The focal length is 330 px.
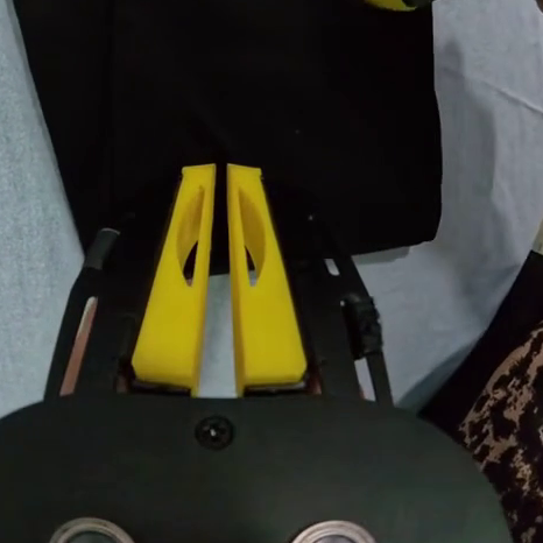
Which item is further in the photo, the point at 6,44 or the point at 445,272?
the point at 445,272

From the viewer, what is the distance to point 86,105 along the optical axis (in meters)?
0.16

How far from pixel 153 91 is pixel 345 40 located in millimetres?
149

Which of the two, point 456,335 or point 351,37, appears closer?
point 351,37

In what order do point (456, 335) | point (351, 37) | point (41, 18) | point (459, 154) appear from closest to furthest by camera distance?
1. point (41, 18)
2. point (351, 37)
3. point (459, 154)
4. point (456, 335)

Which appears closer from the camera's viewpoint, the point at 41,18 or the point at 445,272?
the point at 41,18

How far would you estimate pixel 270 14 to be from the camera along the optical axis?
0.17 metres

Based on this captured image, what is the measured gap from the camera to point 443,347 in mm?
425

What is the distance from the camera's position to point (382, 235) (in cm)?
28.7

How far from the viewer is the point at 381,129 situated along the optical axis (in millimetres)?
243

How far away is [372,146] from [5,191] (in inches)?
11.03

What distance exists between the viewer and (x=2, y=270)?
0.19 metres

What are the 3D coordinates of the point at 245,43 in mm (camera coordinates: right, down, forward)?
(-13, -146, 177)

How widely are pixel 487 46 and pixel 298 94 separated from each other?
0.937 feet

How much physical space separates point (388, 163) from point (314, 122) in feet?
0.27

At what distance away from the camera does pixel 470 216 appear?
0.35m

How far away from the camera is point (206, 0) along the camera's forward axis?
0.16 meters

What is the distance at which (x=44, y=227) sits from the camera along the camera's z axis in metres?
0.19

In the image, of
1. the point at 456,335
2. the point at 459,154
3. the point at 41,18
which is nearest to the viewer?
the point at 41,18

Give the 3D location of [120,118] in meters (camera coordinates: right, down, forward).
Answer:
(-0.092, -0.091, 0.170)

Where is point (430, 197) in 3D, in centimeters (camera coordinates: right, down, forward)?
(15.5, -6.2, 29.4)

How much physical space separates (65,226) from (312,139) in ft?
0.62

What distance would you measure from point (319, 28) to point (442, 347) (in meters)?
0.41
